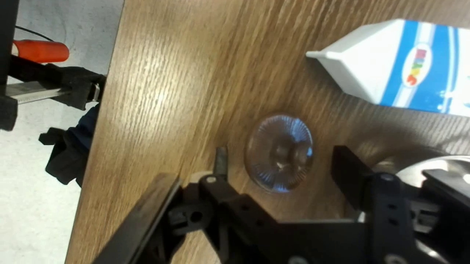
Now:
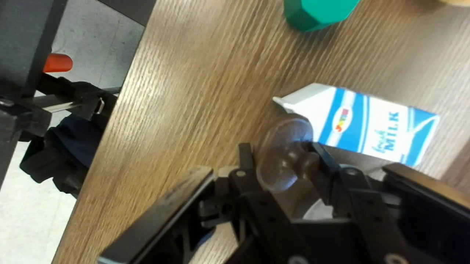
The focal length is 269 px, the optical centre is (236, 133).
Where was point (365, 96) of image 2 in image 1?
[450, 27]
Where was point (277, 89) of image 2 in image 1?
[311, 41]
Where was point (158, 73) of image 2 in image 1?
[153, 38]
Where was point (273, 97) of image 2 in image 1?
[306, 52]
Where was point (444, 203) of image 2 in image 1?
on the gripper
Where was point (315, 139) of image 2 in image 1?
[376, 99]
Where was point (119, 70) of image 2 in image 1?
hidden
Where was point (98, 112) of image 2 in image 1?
[94, 99]
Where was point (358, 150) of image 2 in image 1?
[442, 110]
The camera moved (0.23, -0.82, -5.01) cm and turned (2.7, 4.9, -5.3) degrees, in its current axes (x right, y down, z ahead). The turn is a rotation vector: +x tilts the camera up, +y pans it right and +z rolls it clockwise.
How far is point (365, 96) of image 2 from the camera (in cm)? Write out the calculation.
Same point in image 1: (450, 27)
Lens distortion: small
With the camera's turn undone = (450, 27) rotated by (-2.7, -4.9, 5.3) degrees = (419, 65)
Parallax in x = 419 − 365 = 54 px
Pixels from centre = 419 − 236 = 183 px
Depth = (focal length × move right − pixels from centre × move ahead) / parallax = (269 × 0.23 − 183 × (-5.01)) / 54 = (61.87 − (-916.83)) / 54 = 978.7 / 54 = 18.1 cm
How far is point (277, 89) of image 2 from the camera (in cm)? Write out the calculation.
Same point in image 1: (311, 41)
Lens distortion: small
With the camera's turn undone = (311, 41) rotated by (-2.7, -4.9, 5.3) degrees = (293, 63)
Parallax in y = 63 − 89 = -26 px
Pixels from centre = 63 − 133 = -70 px
Depth = (focal length × move down − pixels from centre × move ahead) / parallax = (269 × (-0.82) − (-70) × (-5.01)) / (-26) = (-220.58 − 350.7) / (-26) = -571.28 / (-26) = 22.0 cm
